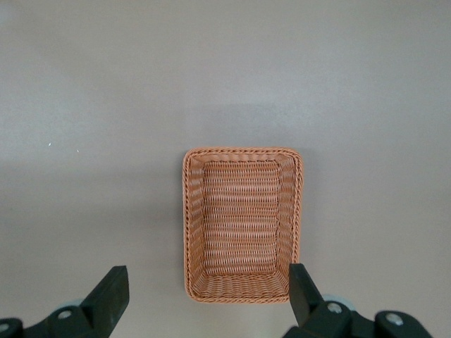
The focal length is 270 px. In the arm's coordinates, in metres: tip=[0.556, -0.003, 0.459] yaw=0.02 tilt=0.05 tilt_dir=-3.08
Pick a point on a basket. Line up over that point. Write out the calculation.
Basket: pixel (243, 191)
Going straight down, the gripper lands at: (230, 173)
Error right in the image ≈ 0.029 m
Error up in the image ≈ -0.041 m
Image right, in the arm's axes = (cos(yaw), sin(yaw)) = (cos(0.02), sin(0.02)) = (1.000, 0.020)
Image up, in the arm's axes = (-sin(yaw), cos(yaw)) = (-0.020, 1.000)
Move = error right · image right + error up · image up = 0.029 · (1.000, 0.020) + (-0.041) · (-0.020, 1.000) = (0.030, -0.040) m
Goal = tip + move = (0.556, -0.003) + (0.030, -0.040) = (0.586, -0.043) m
Length of the move = √(0.030² + (-0.040)²) = 0.050 m
Already lined up (within 0.02 m)? 0.050 ≥ 0.02, so no
